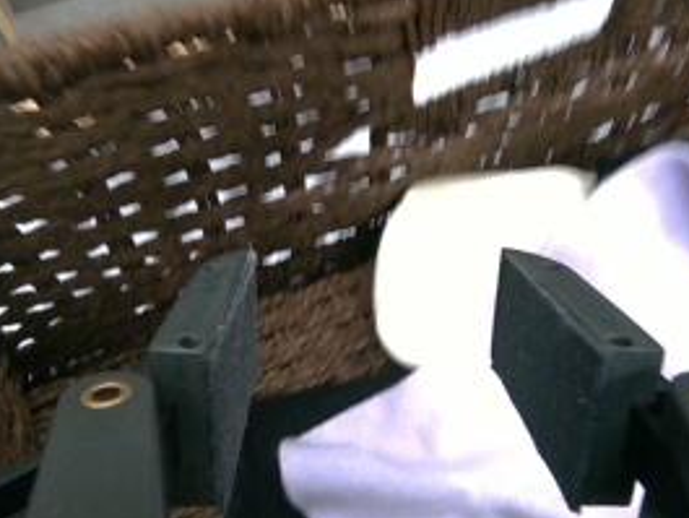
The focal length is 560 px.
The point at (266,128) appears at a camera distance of 156 millimetres.
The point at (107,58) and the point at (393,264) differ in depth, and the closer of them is the point at (107,58).
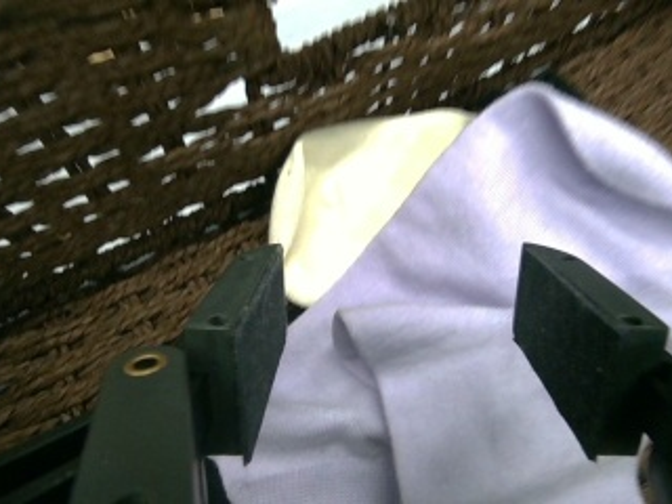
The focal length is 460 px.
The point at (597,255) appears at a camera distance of 132 millimetres.
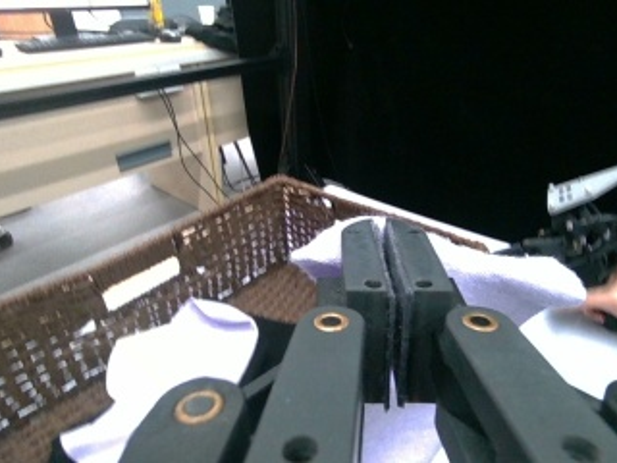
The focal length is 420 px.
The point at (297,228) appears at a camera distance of 515 millimetres.
